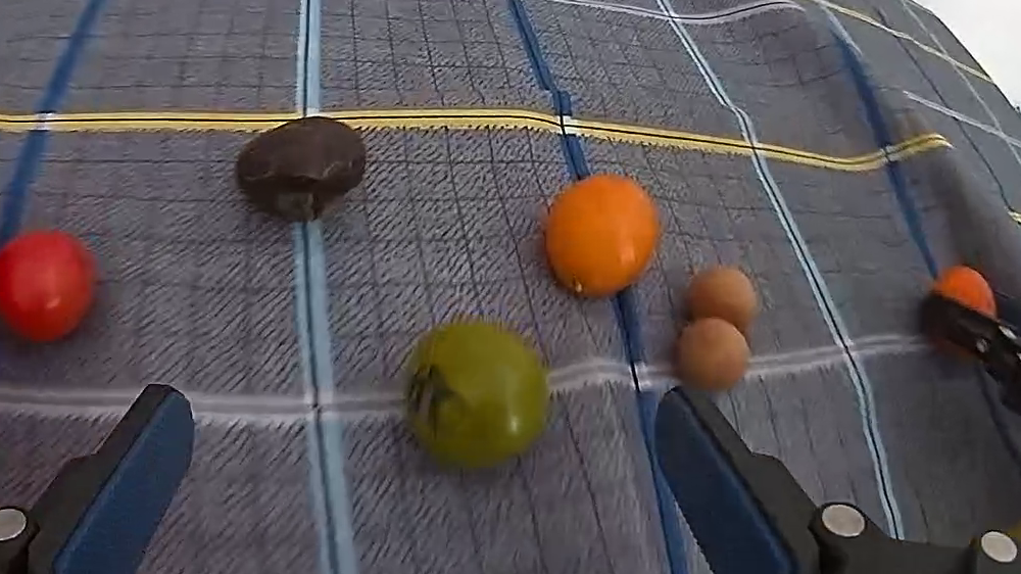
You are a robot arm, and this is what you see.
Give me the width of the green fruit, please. 0.034 m
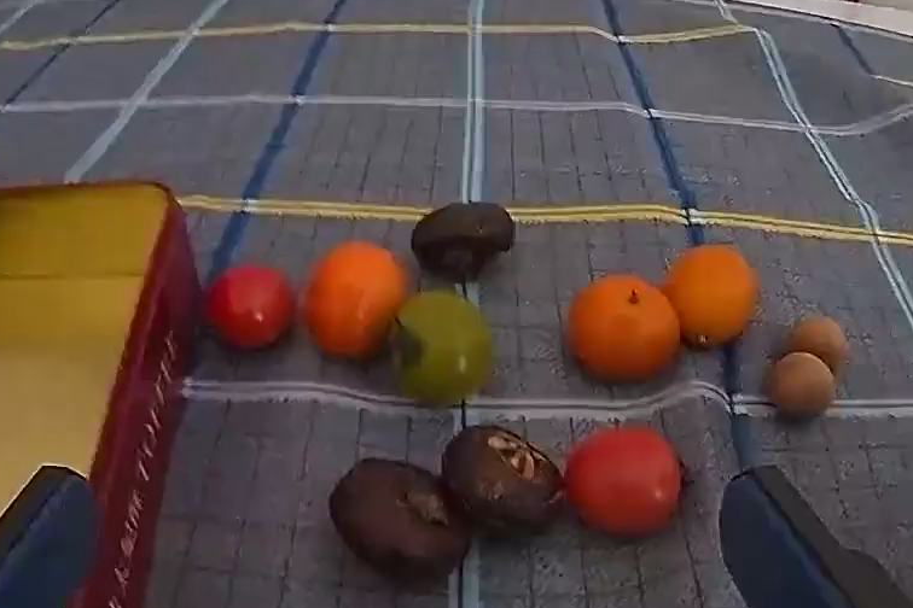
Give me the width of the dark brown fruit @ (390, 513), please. 0.041 m
